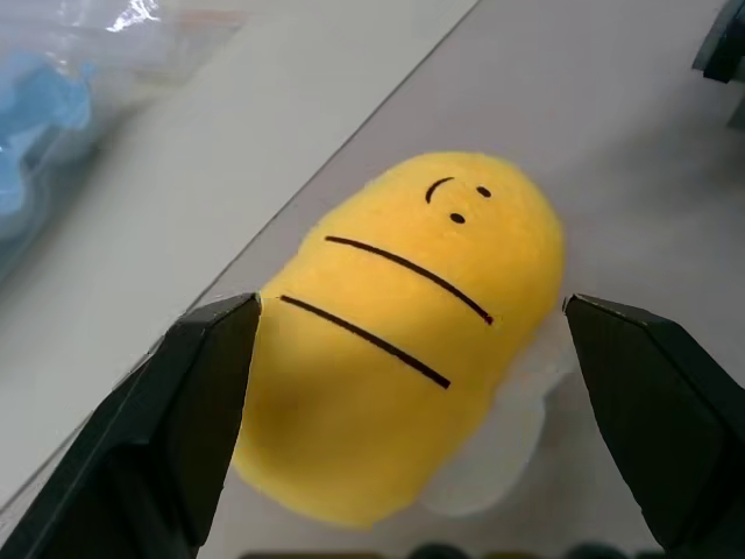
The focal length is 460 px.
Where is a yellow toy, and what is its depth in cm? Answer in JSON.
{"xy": [404, 305], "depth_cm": 9.6}
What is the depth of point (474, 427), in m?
0.103
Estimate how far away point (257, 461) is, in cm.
9.5
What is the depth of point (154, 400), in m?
0.062
